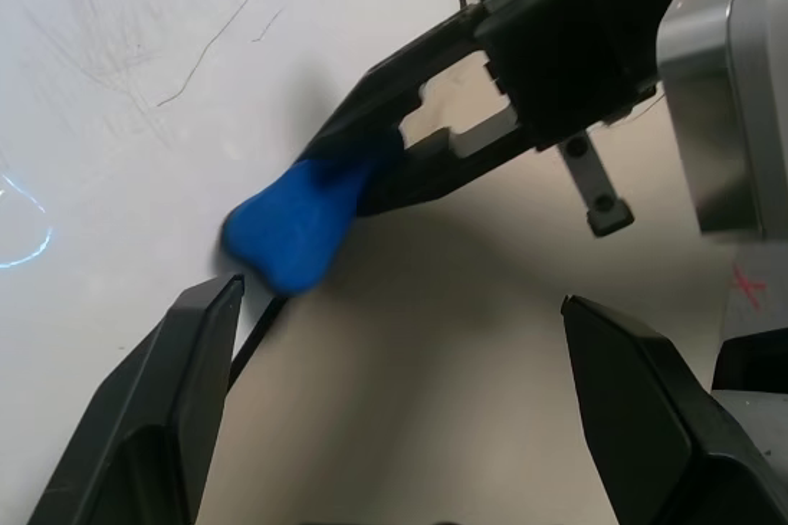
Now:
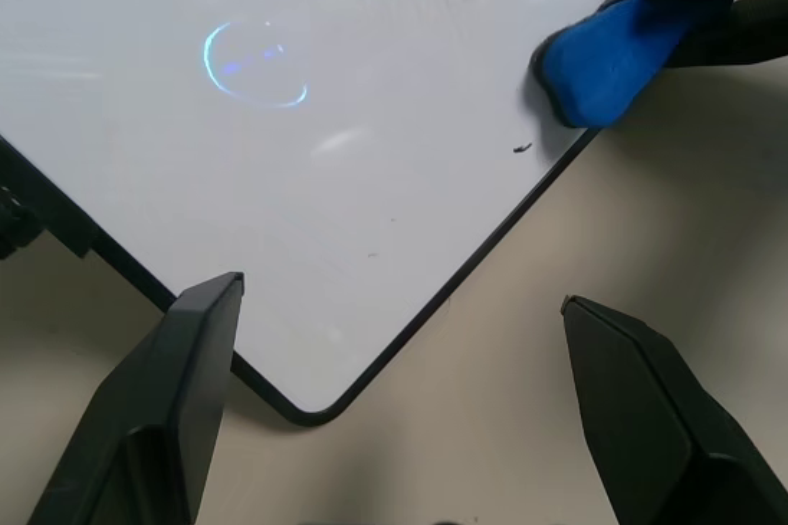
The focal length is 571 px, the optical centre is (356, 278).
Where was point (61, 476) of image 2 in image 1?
on the gripper
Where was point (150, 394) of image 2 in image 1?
on the gripper
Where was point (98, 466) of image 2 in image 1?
on the gripper
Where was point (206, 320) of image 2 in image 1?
on the gripper
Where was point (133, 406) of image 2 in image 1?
on the gripper
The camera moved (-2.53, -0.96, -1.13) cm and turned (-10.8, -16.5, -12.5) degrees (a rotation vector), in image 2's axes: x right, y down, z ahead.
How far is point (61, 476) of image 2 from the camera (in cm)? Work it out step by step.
In image 1: it moves with the camera, so can't triangulate
Depth by eye ≈ 6.8 cm
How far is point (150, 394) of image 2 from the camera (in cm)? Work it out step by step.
In image 1: it moves with the camera, so can't triangulate
Depth by eye ≈ 8.2 cm
